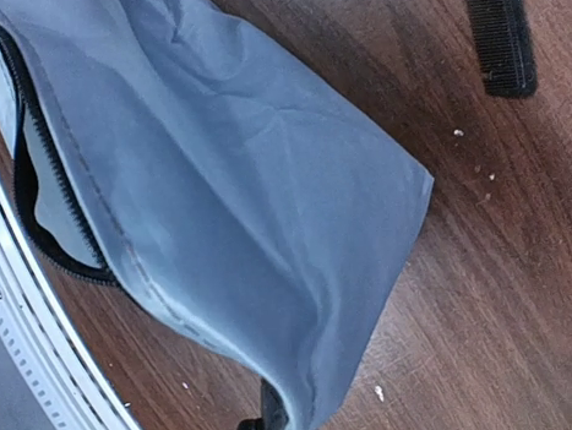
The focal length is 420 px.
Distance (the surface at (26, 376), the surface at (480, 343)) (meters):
0.38
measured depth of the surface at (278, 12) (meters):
0.17
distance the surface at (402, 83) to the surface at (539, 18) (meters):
0.06
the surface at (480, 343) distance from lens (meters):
0.16
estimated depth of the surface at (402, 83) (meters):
0.16
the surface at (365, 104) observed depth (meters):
0.16
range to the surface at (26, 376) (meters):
0.32
